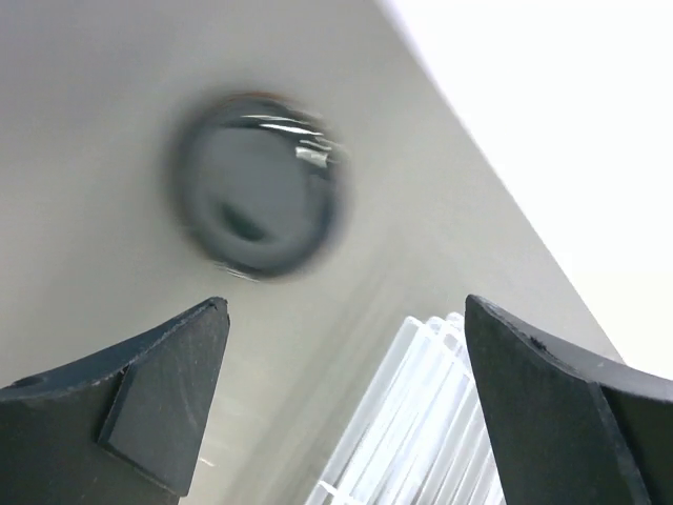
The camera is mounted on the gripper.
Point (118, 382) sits 8.0 cm from the camera.
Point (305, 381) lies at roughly 40.2 cm from the camera.
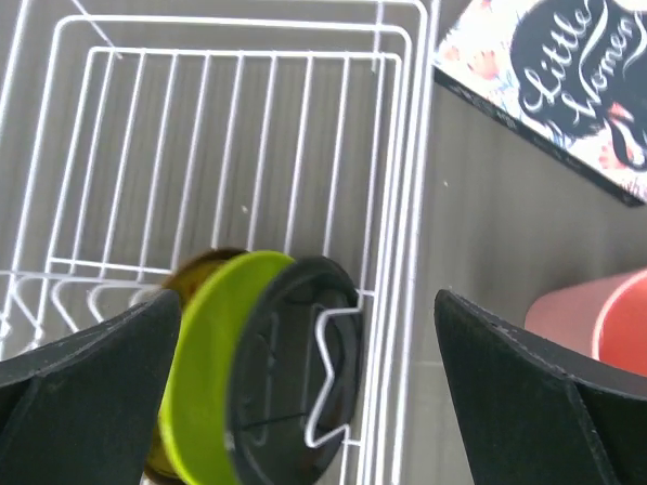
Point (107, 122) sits 38.0 cm from the camera.
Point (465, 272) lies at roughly 33.9 cm from the camera.
